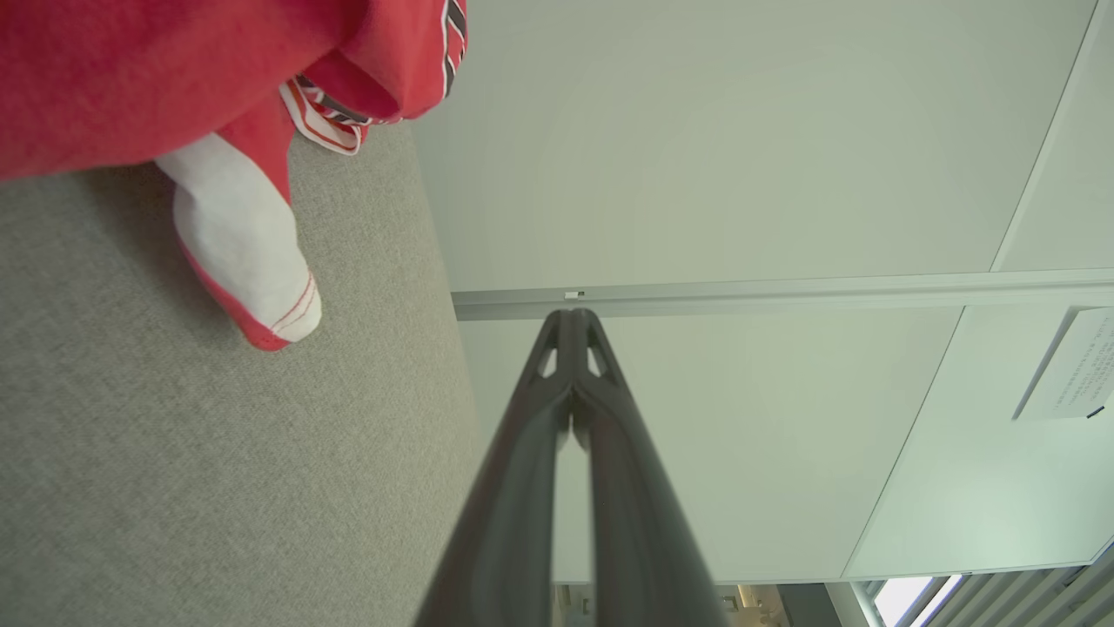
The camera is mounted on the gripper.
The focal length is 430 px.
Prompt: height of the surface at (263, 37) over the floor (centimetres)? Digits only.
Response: 7.2

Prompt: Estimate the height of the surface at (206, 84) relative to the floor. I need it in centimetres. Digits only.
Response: 6.0

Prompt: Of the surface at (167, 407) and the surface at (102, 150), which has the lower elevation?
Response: surface at (167, 407)

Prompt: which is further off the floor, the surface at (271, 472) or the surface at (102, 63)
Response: surface at (102, 63)

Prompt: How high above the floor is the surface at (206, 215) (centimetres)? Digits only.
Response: 4.2

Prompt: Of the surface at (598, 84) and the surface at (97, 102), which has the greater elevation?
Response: surface at (598, 84)

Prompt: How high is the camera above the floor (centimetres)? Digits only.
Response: 15.3

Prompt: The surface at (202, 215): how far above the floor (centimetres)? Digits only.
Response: 4.2

